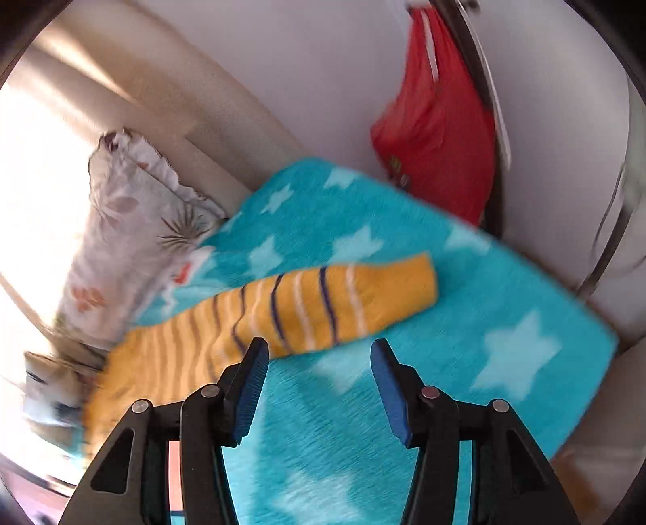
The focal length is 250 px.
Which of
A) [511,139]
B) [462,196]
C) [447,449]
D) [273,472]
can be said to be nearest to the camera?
[447,449]

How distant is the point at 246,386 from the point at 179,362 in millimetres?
244

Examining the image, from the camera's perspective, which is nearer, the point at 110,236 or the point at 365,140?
the point at 110,236

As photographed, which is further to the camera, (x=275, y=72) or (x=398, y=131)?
(x=398, y=131)

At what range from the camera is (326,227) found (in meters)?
0.271

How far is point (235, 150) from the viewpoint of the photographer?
35.2 cm

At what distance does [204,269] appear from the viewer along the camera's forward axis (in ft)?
1.117

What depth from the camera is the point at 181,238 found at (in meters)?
0.379

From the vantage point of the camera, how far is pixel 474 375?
12.7 cm

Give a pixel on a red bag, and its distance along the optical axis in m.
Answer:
(440, 121), 0.303 m

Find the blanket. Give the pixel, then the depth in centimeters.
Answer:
(505,323), 13.2 centimeters

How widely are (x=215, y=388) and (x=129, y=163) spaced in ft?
1.222

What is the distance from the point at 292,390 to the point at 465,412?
0.142 meters

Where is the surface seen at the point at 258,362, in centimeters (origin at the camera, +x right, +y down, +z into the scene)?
(-2.7, 3.8, 10.5)

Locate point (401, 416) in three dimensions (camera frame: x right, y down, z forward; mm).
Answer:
(27, 46, 70)

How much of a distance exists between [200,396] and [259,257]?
0.241 meters

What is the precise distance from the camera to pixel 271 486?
0.462 feet

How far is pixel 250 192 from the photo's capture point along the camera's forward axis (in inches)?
16.15

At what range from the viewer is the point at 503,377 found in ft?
0.377
